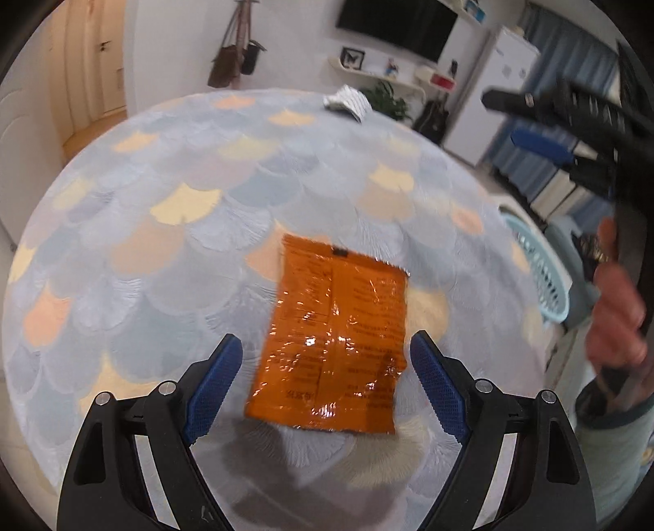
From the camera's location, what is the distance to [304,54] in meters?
1.235

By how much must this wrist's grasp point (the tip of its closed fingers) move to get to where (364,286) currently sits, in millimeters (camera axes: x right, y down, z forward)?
(23, -25, 20)

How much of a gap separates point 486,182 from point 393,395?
9.420 feet

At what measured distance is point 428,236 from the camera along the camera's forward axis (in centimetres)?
20.5

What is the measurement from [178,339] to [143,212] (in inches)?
4.22

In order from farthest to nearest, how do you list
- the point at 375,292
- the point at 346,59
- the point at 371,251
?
the point at 346,59 → the point at 371,251 → the point at 375,292

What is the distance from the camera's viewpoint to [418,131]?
85.82 inches

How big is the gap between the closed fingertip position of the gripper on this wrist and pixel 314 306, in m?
0.017

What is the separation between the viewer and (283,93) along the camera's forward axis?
0.318m

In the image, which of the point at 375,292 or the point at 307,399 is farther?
the point at 375,292

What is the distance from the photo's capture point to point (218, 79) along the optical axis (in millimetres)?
937

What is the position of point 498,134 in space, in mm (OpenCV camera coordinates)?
(1923, -1521, 2034)

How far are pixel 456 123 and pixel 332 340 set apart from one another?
2.818m

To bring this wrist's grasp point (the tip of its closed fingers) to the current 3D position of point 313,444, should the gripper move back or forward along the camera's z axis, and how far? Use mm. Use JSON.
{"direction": "back", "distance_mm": 30}

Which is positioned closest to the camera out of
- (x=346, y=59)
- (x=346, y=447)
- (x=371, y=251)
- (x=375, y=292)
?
(x=346, y=447)

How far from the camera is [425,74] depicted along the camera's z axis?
1.592 m

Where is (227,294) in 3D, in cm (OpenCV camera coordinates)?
(-5.7, 1.4, 13.4)

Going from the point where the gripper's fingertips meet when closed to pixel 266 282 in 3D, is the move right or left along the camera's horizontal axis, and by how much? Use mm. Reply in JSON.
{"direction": "left", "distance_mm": 36}

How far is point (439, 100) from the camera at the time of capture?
1.968m

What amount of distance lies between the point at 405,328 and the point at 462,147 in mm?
2850

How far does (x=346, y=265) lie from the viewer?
15.5cm

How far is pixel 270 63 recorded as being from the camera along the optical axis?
1204 millimetres

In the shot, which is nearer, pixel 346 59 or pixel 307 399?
pixel 307 399

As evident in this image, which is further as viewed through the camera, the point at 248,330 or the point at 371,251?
the point at 371,251

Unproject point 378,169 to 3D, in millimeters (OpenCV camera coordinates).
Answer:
(53, -105, 245)

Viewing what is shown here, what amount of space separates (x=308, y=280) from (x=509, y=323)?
178mm

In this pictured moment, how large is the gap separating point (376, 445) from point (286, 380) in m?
0.059
